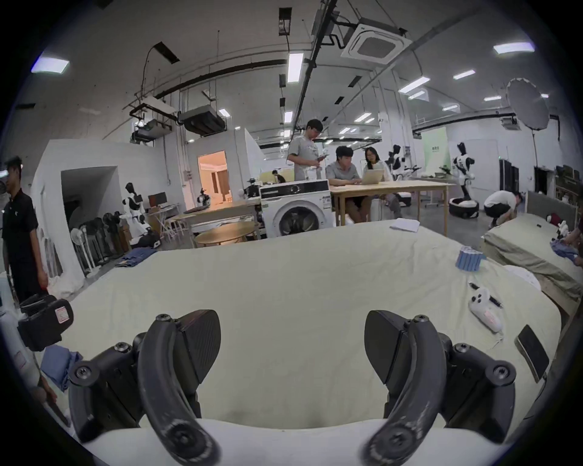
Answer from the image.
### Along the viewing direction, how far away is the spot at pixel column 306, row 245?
79.0 centimeters

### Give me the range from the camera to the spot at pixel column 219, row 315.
39.6 centimeters

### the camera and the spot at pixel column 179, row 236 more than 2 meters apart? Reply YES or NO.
YES

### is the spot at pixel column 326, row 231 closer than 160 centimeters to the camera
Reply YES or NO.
YES

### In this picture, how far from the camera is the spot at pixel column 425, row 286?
37.4 centimeters

